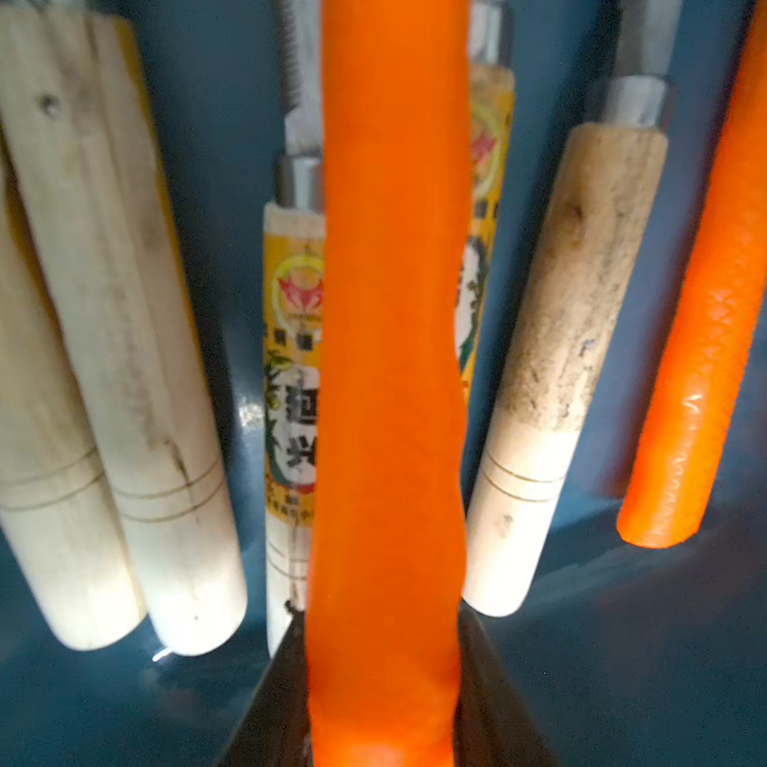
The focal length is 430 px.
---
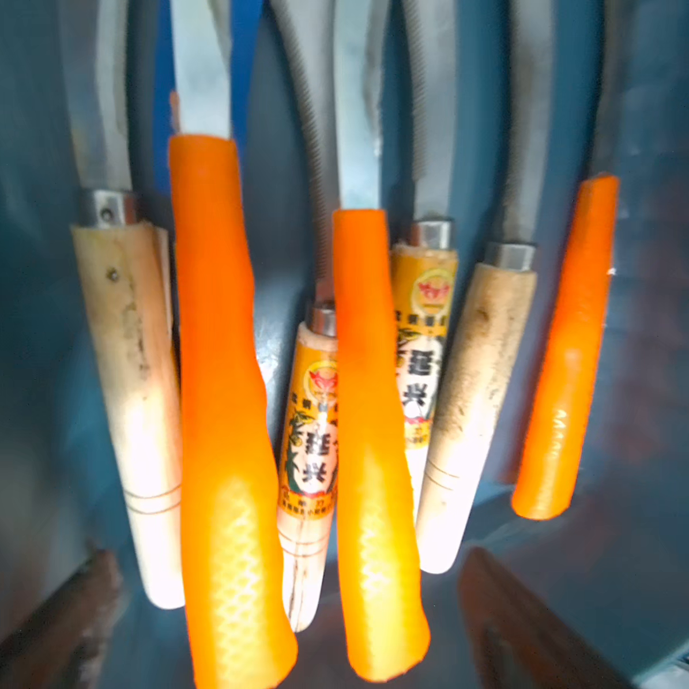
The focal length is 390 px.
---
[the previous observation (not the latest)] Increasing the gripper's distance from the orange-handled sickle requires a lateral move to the left.
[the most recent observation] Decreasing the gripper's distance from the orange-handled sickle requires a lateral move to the left.
